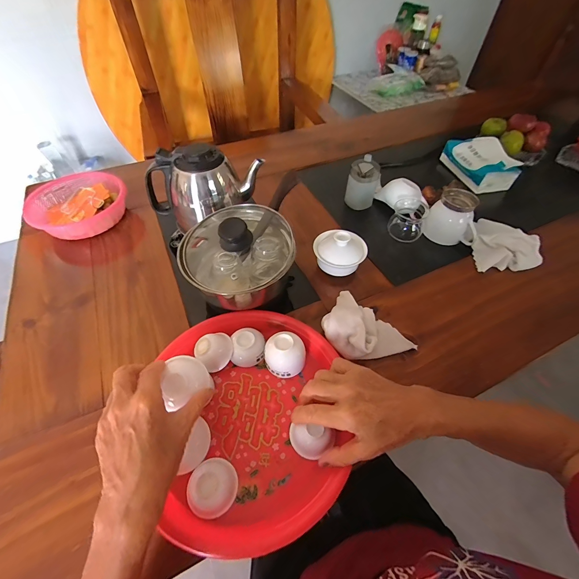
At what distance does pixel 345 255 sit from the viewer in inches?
18.34

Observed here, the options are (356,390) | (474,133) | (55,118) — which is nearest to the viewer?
(356,390)

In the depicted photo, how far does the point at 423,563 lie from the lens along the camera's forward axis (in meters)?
0.274

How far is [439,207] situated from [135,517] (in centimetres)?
58.4

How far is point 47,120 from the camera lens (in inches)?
55.07

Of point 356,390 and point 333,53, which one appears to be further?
point 333,53

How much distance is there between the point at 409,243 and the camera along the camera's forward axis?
546 millimetres

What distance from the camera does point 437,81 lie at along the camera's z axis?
1.360 metres

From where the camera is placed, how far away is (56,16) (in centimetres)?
119.2

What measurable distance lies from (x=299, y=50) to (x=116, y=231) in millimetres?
1429

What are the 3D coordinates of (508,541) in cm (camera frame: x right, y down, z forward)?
(62.0, 71.3, 81.3)

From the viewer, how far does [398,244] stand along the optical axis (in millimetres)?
552

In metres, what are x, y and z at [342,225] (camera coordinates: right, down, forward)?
(0.111, -0.134, 0.598)

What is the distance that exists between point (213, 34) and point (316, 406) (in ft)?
4.613

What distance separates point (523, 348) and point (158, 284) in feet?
1.869

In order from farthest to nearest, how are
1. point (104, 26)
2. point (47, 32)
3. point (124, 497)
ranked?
point (47, 32)
point (104, 26)
point (124, 497)

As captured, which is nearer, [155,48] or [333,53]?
[155,48]

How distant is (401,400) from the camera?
0.934 feet

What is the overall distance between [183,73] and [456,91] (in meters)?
1.315

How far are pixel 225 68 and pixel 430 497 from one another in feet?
5.640

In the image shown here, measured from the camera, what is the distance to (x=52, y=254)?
51.6 centimetres

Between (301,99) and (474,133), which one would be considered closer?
(474,133)

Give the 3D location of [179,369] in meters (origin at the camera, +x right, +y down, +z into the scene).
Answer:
(-0.119, 0.087, 0.311)
